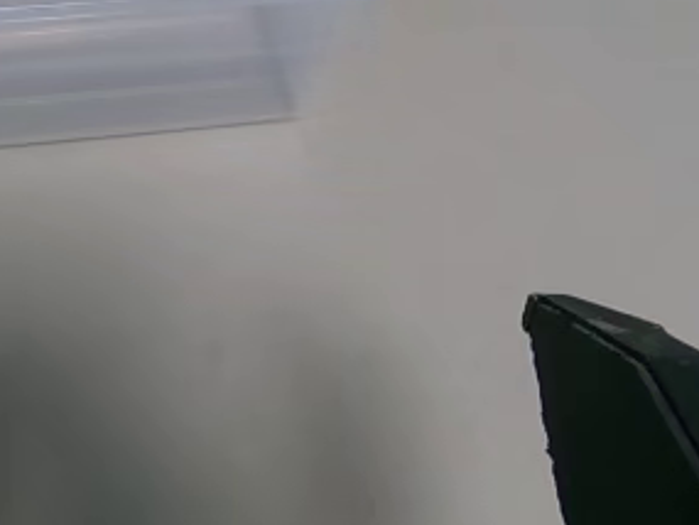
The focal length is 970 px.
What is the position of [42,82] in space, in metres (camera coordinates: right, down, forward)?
(-0.077, -0.046, 0.235)

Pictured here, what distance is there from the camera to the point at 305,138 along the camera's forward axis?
0.818 feet

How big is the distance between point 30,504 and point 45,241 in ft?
0.210

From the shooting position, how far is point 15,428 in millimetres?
181

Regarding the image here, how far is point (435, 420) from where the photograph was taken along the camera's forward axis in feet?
0.670

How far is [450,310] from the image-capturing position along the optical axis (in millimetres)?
224

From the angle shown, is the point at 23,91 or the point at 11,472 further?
the point at 23,91

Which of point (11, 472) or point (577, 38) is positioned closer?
point (11, 472)

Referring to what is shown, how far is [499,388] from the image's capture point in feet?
0.700

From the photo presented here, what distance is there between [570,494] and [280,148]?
14.7 cm

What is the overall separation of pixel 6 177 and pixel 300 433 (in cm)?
9.3

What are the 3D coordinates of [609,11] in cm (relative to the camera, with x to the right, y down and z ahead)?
(7.7, -7.6, 31.1)

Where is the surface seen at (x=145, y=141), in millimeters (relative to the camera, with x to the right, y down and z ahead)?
(-51, -30, 237)

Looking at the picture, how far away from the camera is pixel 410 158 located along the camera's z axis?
0.828 feet

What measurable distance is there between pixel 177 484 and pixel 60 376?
0.033m

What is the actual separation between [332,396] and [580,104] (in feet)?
0.405

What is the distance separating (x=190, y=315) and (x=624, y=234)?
11.1 cm

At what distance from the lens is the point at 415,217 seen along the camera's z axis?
0.240 meters

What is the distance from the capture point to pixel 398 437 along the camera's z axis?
0.200 metres

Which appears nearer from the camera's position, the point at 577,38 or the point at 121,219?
the point at 121,219

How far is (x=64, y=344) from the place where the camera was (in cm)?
19.5
